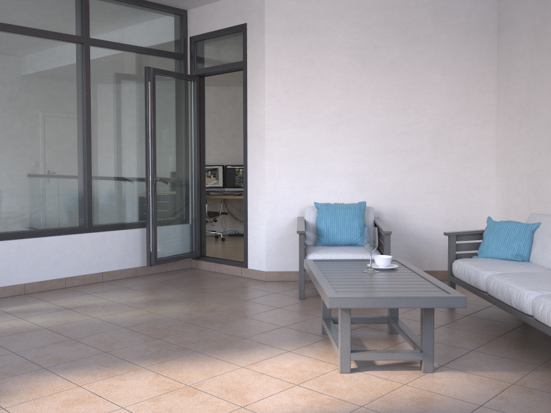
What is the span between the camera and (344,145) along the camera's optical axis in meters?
5.89

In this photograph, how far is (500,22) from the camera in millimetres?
5822

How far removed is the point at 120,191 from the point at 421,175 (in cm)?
305

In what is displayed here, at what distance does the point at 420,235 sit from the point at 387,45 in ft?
6.27

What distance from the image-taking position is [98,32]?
5.76m

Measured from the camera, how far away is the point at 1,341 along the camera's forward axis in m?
3.83

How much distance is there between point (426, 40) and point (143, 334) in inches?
154

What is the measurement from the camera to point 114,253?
5946mm

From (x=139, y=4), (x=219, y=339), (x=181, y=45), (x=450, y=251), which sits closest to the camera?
(x=219, y=339)

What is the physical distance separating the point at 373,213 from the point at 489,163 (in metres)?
1.31

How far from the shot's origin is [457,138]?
5.93 m

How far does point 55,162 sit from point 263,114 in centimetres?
205

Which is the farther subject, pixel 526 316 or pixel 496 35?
pixel 496 35

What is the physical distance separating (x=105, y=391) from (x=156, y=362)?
0.48 meters

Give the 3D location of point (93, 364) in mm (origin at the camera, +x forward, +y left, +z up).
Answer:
(3405, 1055, -915)

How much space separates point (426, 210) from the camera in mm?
5967

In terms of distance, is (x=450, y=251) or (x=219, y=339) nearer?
(x=219, y=339)

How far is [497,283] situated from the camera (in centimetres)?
403

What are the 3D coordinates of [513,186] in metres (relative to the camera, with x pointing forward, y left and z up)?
(5.59, -2.21, 0.19)

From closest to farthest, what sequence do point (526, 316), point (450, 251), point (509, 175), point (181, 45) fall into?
1. point (526, 316)
2. point (450, 251)
3. point (509, 175)
4. point (181, 45)

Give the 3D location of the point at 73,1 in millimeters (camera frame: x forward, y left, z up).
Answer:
(5544, 1936, 1962)

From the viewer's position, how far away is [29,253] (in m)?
5.28

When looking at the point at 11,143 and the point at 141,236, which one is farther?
the point at 141,236
